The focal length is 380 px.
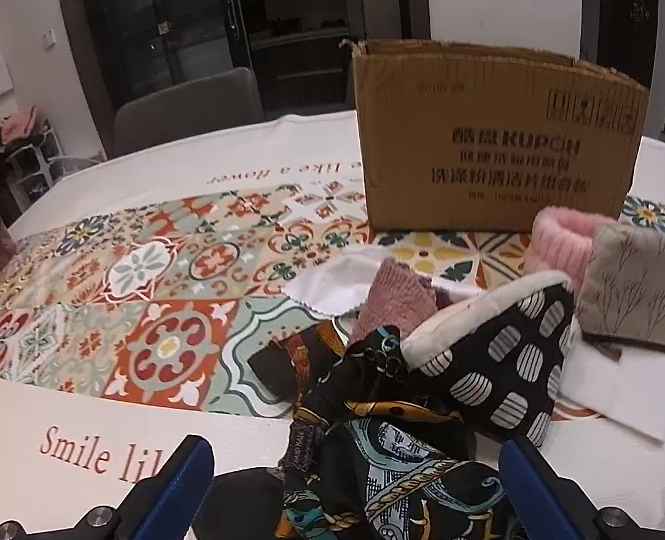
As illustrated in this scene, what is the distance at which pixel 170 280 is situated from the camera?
0.321 meters

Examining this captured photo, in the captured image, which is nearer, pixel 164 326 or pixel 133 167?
pixel 164 326

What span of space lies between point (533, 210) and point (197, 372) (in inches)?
11.27

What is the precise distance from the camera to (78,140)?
1589 millimetres

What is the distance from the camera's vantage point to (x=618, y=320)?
0.189 meters

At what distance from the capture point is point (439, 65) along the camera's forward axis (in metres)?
0.222

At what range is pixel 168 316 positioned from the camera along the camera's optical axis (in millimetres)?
282

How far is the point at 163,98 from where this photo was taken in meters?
0.720

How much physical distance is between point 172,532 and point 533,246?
26.4cm

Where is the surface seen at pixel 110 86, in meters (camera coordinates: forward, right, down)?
(1.507, -1.112, -0.978)

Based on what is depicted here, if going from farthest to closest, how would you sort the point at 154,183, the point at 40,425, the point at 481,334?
the point at 154,183 > the point at 40,425 > the point at 481,334

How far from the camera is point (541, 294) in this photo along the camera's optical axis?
147 mm

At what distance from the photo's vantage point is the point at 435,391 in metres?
0.148

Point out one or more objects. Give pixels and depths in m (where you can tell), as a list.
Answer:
- round table (1,475)
- folded white cloth (617,390): 0.169 m
- tiled-pattern runner (162,299): 0.301 m
- open cardboard box (495,133): 0.247 m
- grey branch-print pouch (638,286): 0.182 m
- crumpled black patterned scarf (408,495): 0.105 m

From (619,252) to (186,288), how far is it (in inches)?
12.62

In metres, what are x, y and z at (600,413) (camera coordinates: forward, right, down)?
(0.164, 0.153, 0.076)

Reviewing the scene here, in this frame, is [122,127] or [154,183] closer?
[154,183]

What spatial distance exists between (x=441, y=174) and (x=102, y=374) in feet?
0.988
